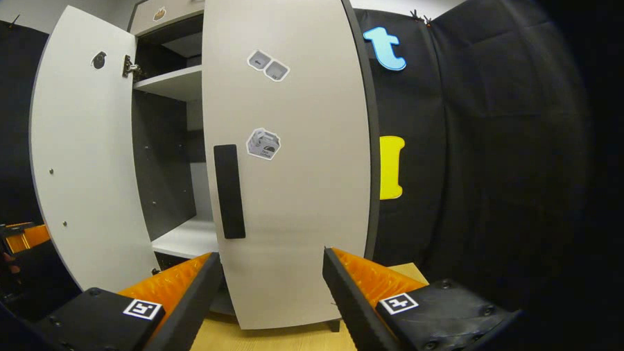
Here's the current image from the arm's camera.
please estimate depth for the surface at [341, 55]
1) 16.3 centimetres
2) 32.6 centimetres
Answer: 2) 32.6 centimetres
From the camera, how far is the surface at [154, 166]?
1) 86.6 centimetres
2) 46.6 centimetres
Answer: 2) 46.6 centimetres
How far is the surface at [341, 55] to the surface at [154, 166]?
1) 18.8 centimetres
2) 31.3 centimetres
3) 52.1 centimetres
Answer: 3) 52.1 centimetres
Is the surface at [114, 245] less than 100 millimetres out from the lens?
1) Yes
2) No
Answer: 2) No
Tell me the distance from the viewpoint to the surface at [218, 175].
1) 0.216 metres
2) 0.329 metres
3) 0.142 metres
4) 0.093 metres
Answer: 2) 0.329 metres
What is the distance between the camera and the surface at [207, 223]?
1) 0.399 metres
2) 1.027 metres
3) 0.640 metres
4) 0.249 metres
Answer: 3) 0.640 metres
